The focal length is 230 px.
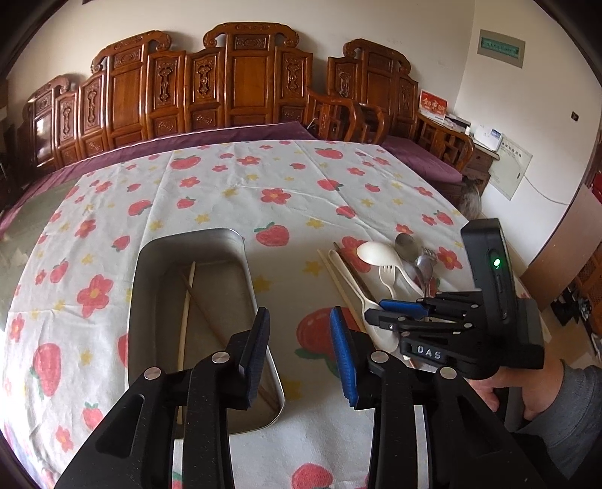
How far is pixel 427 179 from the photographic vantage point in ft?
3.081

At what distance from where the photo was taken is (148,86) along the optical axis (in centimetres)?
76.7

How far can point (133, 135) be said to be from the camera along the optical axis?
2.914 feet

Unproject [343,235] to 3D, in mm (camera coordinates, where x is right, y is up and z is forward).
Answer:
(66, 31, 352)

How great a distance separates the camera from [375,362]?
0.075 m

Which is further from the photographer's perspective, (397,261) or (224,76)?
(224,76)

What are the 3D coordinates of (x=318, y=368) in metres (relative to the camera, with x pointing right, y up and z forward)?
(0.018, -0.111, 0.209)

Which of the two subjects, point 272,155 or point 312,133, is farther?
point 312,133

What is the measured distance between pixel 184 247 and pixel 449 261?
1.331 ft

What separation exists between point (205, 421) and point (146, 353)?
17.7 cm

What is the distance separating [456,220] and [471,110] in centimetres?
172.4

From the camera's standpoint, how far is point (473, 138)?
1.247 m

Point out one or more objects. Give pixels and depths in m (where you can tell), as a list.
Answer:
- purple cloth (233, 134): 0.951 m
- pale cream wall (485, 22)
- trailing cord (542, 195)

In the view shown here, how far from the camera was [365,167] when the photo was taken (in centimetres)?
55.9

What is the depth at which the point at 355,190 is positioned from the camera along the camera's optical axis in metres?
0.462

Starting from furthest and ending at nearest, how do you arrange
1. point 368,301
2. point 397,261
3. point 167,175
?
point 167,175 → point 397,261 → point 368,301

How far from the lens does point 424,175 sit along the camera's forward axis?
36.34 inches

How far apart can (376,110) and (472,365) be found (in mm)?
936
